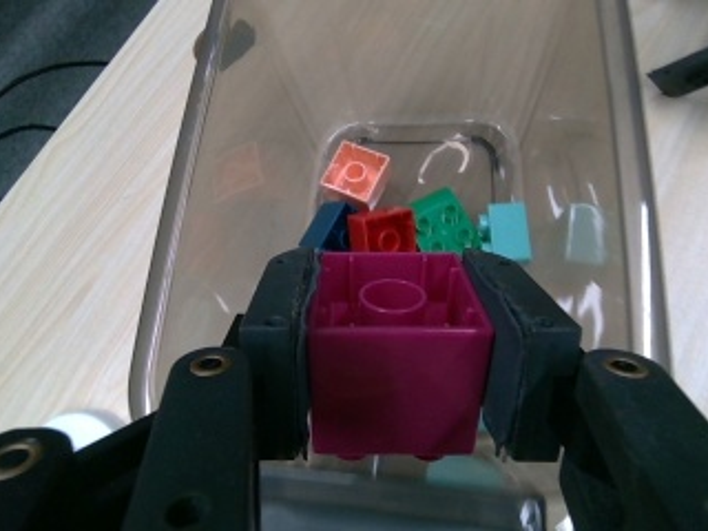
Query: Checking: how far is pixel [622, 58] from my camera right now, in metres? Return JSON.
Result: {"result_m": 0.164}
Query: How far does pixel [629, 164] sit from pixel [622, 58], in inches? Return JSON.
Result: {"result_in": 1.7}
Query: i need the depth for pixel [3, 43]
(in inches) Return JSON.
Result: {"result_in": 53.4}
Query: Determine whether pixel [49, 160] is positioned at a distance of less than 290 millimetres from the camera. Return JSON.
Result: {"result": false}
